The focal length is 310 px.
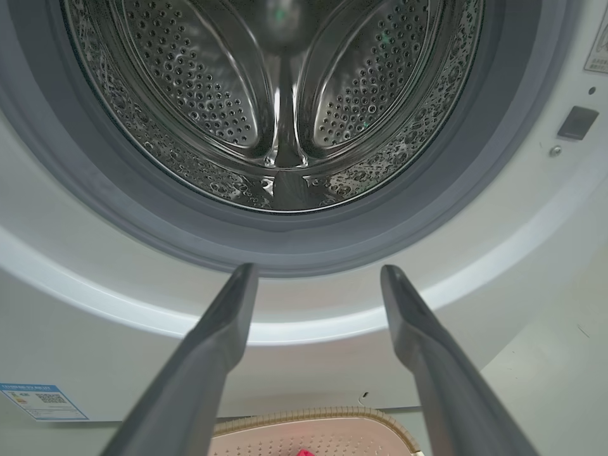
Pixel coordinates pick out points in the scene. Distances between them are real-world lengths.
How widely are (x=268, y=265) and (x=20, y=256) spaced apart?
17.6 centimetres

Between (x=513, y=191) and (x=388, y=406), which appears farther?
(x=388, y=406)

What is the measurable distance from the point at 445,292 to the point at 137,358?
0.299 metres

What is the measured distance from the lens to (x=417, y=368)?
0.071 meters

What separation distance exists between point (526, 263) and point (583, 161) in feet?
0.300

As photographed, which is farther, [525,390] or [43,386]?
[525,390]

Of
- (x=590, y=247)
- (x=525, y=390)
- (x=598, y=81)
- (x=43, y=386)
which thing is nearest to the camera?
(x=598, y=81)

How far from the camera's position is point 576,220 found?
0.224 m

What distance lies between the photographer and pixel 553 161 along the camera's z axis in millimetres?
208

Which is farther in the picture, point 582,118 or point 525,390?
point 525,390

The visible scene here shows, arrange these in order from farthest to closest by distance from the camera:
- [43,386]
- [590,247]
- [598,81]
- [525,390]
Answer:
[525,390], [43,386], [590,247], [598,81]

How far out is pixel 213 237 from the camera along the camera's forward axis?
0.250m

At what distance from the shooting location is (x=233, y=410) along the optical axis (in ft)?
1.257

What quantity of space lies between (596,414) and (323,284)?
0.629 m

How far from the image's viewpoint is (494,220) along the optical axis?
0.242 metres

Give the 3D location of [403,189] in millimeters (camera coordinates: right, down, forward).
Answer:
(84, -32, 254)

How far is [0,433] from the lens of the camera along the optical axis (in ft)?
1.284

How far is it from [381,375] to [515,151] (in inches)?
11.39

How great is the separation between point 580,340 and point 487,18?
0.772 m

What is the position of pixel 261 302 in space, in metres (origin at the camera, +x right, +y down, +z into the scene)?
(-0.038, 0.070, 0.293)

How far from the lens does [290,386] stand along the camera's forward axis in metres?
0.364

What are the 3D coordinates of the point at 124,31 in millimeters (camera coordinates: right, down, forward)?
(-241, -264, 414)

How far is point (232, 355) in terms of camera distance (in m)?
0.082
